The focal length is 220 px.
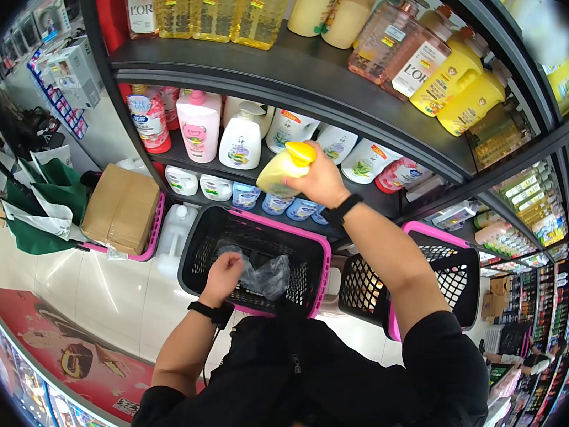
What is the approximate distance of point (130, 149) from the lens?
0.74 metres

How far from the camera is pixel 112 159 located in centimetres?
76.3

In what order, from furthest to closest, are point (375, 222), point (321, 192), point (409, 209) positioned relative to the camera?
point (409, 209)
point (321, 192)
point (375, 222)

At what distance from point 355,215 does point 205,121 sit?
365 mm

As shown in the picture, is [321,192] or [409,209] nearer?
[321,192]

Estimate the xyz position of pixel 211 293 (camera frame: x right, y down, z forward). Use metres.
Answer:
(-0.150, 0.164, 0.413)

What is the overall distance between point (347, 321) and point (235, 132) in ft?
6.53

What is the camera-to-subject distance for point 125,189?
0.68m

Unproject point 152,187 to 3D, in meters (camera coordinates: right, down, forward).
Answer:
(-0.517, -0.101, 0.743)

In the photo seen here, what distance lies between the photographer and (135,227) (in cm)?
66.8

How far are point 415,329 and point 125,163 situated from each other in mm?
1105

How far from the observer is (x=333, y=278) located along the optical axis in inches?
58.55

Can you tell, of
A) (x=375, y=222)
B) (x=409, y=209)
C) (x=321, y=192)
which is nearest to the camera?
(x=375, y=222)

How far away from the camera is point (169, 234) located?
880 millimetres

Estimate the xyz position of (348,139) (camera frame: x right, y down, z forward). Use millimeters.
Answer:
(174, -201, 552)

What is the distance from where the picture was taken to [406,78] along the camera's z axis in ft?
1.02

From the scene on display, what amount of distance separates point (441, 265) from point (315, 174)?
88.4cm

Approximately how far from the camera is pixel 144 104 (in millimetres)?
363

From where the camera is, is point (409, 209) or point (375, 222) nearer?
point (375, 222)

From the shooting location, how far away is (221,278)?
43.7 centimetres

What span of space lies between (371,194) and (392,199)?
0.08 m

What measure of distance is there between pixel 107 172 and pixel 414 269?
100.9 centimetres
